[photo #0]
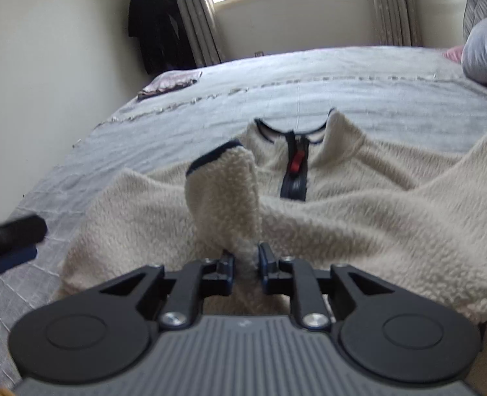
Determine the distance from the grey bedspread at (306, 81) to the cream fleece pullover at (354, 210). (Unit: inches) 23.5 inches.
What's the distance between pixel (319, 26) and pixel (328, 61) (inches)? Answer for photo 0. 53.5 inches.
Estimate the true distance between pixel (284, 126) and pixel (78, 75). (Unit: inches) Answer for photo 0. 65.0 inches.
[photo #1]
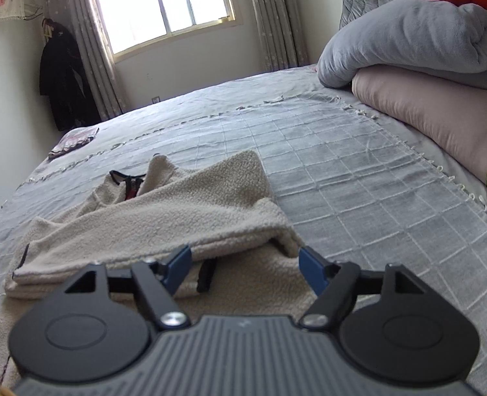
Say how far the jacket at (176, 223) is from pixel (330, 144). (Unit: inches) 13.9 inches.
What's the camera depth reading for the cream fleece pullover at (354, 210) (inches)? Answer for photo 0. 7.1 inches.
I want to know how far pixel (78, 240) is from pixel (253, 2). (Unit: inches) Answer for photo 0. 90.8 inches.
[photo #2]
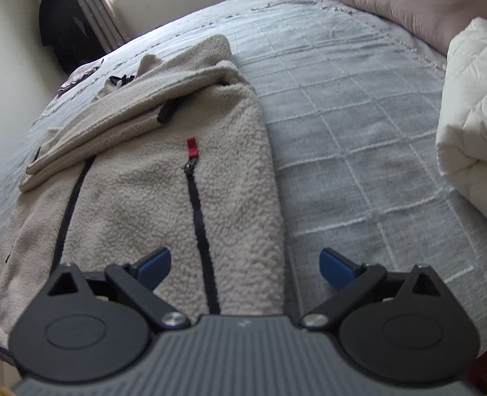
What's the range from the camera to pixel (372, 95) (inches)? 9.5 inches.
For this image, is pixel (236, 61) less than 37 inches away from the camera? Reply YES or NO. YES.
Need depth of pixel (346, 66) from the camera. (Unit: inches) 11.6 inches.
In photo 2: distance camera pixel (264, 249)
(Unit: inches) 5.7 inches.
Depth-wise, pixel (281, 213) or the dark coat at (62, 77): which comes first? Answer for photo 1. Pixel (281, 213).
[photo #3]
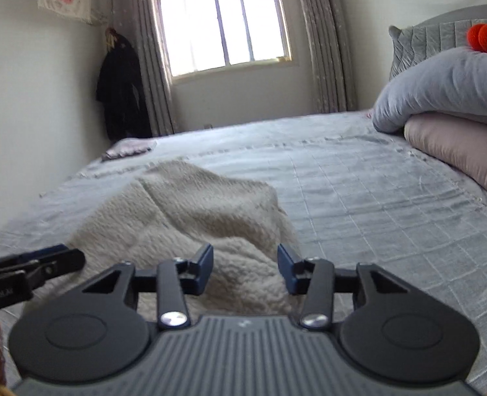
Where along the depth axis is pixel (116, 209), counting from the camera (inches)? 9.6 inches.
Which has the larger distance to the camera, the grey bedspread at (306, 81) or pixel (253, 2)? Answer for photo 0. Pixel (253, 2).
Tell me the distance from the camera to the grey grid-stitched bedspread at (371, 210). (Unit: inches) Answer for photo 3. 15.7 inches.
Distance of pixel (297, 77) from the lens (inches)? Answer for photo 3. 87.4 inches.
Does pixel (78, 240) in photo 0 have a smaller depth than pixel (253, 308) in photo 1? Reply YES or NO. NO.
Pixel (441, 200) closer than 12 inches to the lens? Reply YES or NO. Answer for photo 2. YES.
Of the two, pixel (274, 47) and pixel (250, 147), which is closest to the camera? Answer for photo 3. Pixel (250, 147).
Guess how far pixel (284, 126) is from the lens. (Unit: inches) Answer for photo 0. 17.3 inches.
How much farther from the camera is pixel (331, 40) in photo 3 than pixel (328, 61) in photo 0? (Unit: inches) 43.5 inches.
